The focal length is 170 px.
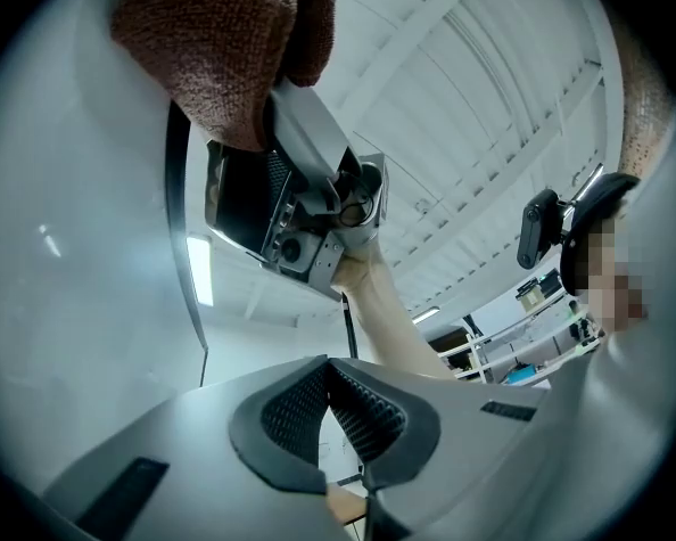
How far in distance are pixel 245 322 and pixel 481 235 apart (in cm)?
359.9

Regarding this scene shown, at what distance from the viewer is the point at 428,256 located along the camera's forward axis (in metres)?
1.812

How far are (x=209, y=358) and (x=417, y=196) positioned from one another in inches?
122.41

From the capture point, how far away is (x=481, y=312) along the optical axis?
471.9 centimetres

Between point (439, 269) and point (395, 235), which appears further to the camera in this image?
point (439, 269)

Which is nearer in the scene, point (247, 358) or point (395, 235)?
point (395, 235)

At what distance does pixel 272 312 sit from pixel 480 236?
3.329 metres

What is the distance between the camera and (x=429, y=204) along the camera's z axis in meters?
1.429

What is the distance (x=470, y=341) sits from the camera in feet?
7.290

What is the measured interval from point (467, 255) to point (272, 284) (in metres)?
2.753

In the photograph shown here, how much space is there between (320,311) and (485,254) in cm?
286.8

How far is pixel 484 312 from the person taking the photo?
15.285 feet

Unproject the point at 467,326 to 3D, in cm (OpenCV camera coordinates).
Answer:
(411.8, 177.4, 463.9)

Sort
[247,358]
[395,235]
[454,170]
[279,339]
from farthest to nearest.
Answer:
[279,339] > [247,358] > [395,235] > [454,170]

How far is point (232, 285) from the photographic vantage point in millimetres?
2143

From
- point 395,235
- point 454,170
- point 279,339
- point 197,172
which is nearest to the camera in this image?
point 197,172

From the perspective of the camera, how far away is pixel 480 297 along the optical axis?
2.889 metres

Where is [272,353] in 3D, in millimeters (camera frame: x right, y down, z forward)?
(-1014, 1308, 2427)

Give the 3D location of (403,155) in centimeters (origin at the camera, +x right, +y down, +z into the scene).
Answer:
(48.1, -83.2, 107.0)

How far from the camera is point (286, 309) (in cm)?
283.9

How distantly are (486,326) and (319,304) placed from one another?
583.9 cm

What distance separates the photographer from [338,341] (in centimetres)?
315.3

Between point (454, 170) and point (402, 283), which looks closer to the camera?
point (454, 170)
